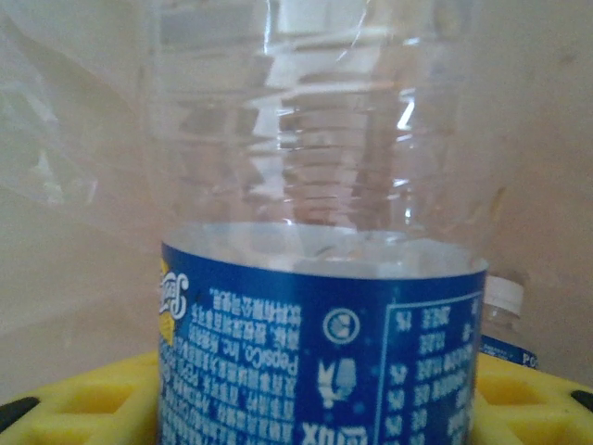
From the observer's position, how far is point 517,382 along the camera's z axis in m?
0.07

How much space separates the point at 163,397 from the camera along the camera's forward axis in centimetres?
6.1

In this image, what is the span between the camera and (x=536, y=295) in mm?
266

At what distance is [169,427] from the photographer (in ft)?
0.19

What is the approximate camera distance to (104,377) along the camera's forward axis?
0.07m

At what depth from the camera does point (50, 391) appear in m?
0.07

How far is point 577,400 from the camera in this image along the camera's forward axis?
0.199ft

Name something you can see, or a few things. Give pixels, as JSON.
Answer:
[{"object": "blue label", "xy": [320, 343]}]
